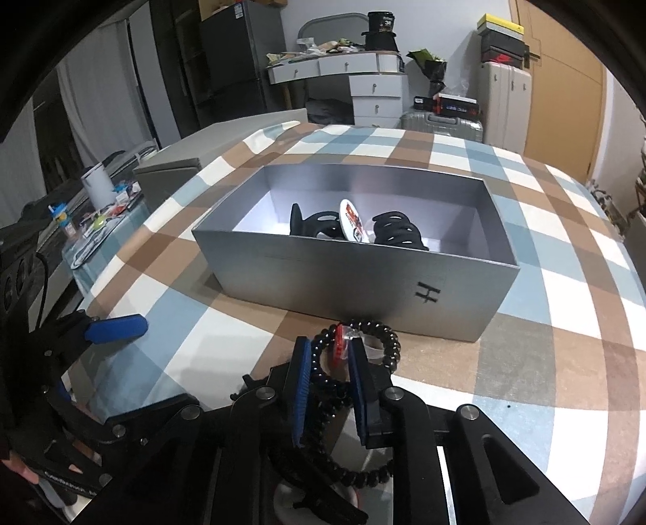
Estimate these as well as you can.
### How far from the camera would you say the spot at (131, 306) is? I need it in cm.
18.9 cm

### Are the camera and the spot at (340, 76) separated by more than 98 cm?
yes

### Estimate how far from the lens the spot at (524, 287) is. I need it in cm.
15.3 cm

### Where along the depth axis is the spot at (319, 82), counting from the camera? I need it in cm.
160.1 cm

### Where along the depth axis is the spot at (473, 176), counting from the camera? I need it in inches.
11.2 in

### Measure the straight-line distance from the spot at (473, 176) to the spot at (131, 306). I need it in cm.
44.4 cm

